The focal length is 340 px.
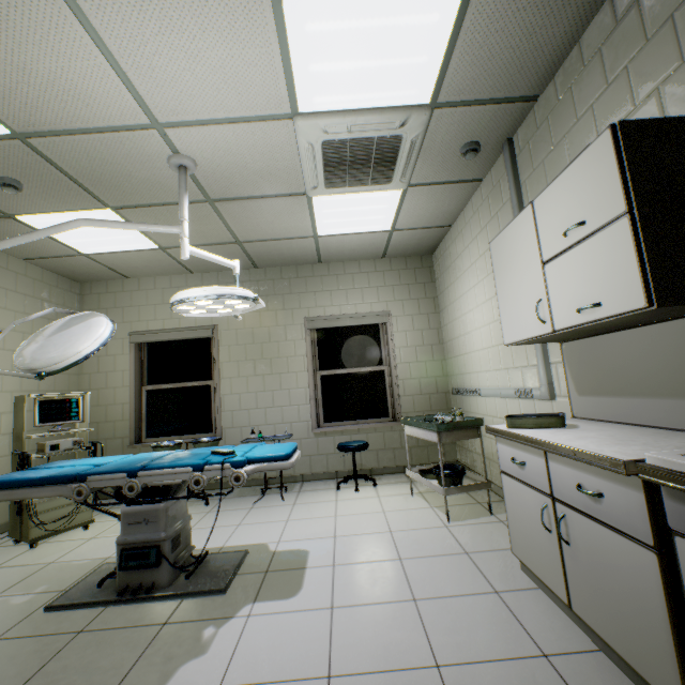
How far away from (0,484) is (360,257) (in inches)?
180

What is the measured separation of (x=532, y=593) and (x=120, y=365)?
5664mm

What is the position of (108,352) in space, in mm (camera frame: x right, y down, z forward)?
(-3598, 156, 5270)

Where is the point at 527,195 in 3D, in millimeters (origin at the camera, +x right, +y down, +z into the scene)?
(1500, -1196, 2783)

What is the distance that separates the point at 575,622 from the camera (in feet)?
5.77

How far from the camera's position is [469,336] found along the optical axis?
424 cm

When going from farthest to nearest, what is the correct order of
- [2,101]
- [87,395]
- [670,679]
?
1. [87,395]
2. [2,101]
3. [670,679]

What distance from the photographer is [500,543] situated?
2678 millimetres

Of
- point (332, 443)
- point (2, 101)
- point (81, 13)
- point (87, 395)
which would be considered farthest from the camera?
point (332, 443)

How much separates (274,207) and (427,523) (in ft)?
11.6

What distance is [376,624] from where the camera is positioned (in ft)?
6.18

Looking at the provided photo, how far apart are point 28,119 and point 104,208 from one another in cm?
118

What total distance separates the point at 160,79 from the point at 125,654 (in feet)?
10.8

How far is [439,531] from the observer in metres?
2.98

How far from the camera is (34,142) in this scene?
8.34 feet

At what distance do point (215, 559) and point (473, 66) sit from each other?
4021 millimetres

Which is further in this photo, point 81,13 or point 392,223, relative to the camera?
point 392,223

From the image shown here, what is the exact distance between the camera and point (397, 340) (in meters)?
5.31

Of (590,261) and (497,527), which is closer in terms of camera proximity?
(590,261)

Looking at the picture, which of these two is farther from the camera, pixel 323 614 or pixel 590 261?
pixel 323 614

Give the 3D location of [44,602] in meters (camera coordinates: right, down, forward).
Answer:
(-2.08, 1.81, 2.39)

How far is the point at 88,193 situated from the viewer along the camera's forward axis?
319cm

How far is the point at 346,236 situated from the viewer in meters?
4.54
